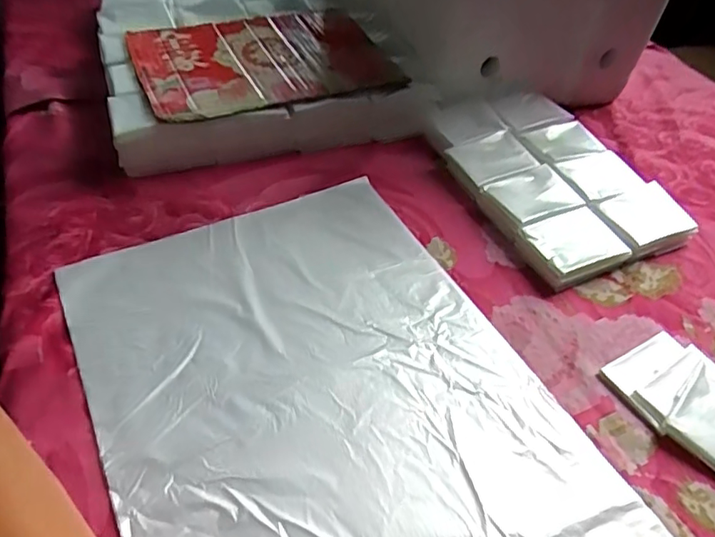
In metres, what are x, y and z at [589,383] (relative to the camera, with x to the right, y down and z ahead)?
(0.180, 0.089, 0.429)

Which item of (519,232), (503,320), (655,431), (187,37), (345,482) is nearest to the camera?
(345,482)

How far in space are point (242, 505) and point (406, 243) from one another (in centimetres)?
26.6

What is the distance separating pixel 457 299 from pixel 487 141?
200 mm

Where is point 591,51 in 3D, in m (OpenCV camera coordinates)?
(0.269, -0.250, 0.636)

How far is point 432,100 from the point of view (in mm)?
604

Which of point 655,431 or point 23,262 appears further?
point 23,262

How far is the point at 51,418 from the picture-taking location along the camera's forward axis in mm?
380

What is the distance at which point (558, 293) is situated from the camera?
19.38 inches

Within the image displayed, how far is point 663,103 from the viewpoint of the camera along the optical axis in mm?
716

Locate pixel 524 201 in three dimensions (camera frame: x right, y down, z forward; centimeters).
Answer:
(16.1, -6.4, 53.1)

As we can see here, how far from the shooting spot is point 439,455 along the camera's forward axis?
380 millimetres

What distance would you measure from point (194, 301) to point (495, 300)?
0.254m

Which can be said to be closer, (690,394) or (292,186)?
(690,394)

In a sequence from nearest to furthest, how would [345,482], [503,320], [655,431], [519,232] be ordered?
[345,482], [655,431], [503,320], [519,232]

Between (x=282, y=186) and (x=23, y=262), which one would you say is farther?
(x=282, y=186)

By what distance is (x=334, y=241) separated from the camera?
1.660 ft

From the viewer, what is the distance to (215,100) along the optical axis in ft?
1.713

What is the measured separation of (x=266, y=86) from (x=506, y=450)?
1.360 ft

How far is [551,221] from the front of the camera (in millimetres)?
519

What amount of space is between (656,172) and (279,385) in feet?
1.612

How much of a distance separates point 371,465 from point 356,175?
304 mm

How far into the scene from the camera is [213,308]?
17.66 inches
